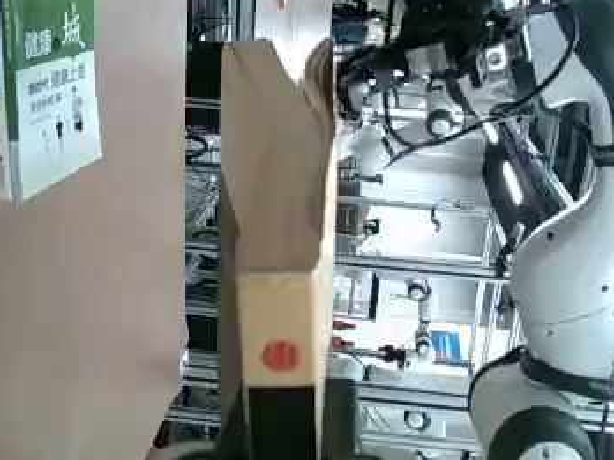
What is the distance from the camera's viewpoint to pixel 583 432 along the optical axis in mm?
628

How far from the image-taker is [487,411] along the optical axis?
707 mm

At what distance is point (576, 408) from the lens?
0.661 meters

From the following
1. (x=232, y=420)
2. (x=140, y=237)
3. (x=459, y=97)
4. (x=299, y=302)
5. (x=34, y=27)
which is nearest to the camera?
(x=299, y=302)

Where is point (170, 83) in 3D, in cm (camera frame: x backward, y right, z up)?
(-120.5, -24.0, 25.9)

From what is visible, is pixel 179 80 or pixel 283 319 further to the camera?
pixel 179 80

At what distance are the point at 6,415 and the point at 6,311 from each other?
12.0 centimetres

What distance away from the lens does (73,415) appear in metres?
0.952

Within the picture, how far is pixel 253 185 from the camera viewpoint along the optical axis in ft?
0.359

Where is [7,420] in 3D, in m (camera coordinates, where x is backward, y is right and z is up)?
(-0.774, -0.327, -0.208)

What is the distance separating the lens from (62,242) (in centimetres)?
85.8

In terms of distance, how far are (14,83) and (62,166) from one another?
12.8cm

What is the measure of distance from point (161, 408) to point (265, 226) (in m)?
1.354

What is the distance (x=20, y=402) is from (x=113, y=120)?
393 mm

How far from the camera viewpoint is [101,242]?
0.978 meters

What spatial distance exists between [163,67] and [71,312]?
46.6 centimetres

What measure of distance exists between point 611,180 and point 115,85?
2.195 ft

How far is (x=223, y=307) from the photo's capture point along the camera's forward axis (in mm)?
142

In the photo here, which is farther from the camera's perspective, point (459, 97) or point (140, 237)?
point (140, 237)

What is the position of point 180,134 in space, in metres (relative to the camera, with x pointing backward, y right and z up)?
(-1.300, -0.238, 0.181)

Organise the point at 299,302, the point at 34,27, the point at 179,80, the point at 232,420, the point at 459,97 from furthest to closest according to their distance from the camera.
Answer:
1. the point at 179,80
2. the point at 34,27
3. the point at 459,97
4. the point at 232,420
5. the point at 299,302

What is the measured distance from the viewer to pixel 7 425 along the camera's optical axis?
2.545ft

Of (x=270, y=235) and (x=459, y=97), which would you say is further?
(x=459, y=97)
